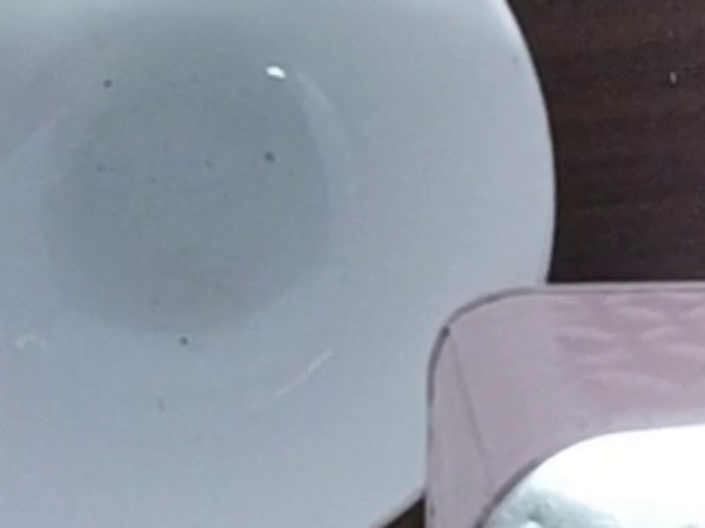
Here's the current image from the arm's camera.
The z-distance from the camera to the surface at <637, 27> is 18.6 cm.
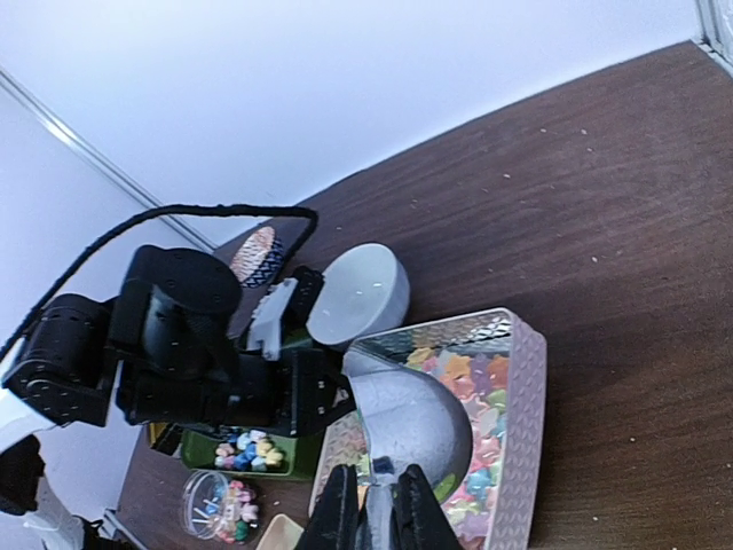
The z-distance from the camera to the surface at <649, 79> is 36.8 cm.
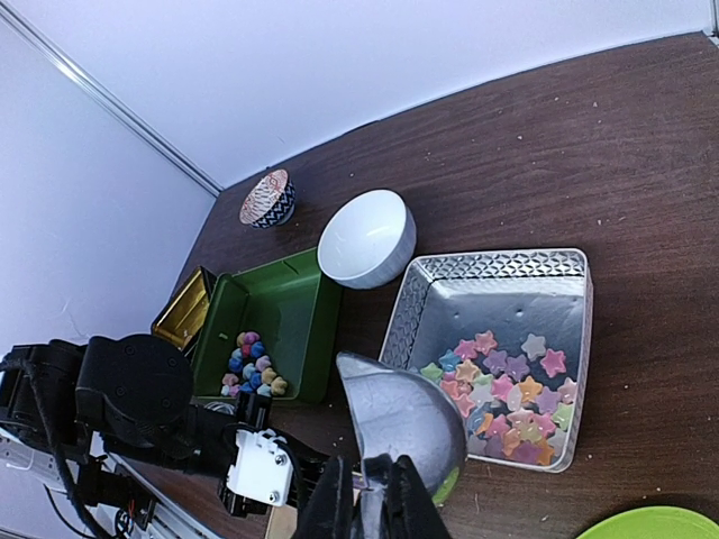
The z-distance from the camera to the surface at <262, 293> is 57.0 cm.
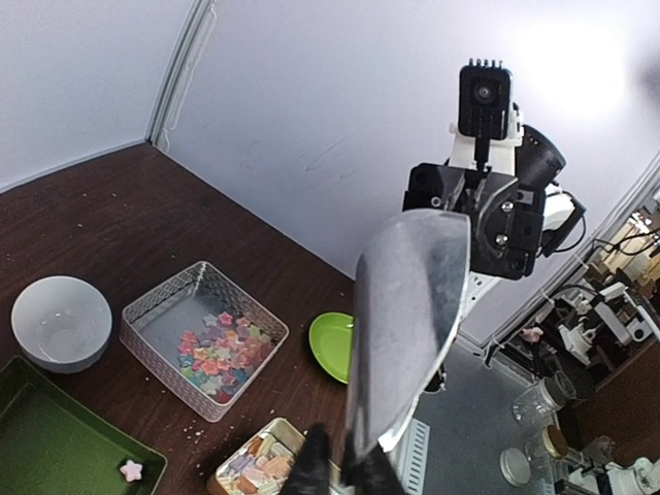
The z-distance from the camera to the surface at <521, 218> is 21.7 cm.
